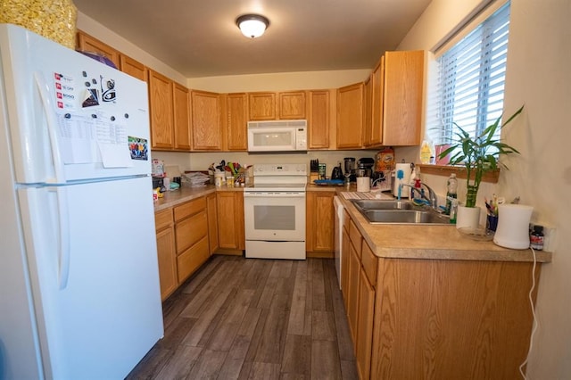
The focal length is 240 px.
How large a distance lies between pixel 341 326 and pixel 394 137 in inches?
62.2

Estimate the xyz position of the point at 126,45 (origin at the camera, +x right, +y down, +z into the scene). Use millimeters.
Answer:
(-1592, -1450, 2443)

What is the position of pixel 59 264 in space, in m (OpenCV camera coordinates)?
(-0.89, 0.29, 0.96)

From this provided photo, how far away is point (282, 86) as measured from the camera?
11.3 ft

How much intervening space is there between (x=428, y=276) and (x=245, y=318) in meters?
1.42

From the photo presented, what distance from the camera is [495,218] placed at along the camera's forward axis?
1.12 m

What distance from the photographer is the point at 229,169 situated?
11.4 ft

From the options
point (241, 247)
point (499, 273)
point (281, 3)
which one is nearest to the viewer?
point (499, 273)

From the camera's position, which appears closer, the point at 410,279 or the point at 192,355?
the point at 410,279

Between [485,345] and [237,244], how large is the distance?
2.52 meters

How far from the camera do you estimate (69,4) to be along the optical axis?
109cm

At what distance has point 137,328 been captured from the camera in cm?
142

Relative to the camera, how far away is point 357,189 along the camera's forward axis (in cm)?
271

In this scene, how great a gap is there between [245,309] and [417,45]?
2685 mm

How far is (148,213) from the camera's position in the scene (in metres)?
1.50

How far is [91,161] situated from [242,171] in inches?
97.5

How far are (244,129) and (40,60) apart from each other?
2.44 metres

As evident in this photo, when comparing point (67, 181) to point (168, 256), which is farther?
point (168, 256)

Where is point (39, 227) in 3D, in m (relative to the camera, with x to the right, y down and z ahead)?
(-0.93, 0.14, 0.92)

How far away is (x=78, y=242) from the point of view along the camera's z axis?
103cm

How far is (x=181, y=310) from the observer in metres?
2.01

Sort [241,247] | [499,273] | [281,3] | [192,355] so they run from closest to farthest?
[499,273] → [192,355] → [281,3] → [241,247]

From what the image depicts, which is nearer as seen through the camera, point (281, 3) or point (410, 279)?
point (410, 279)
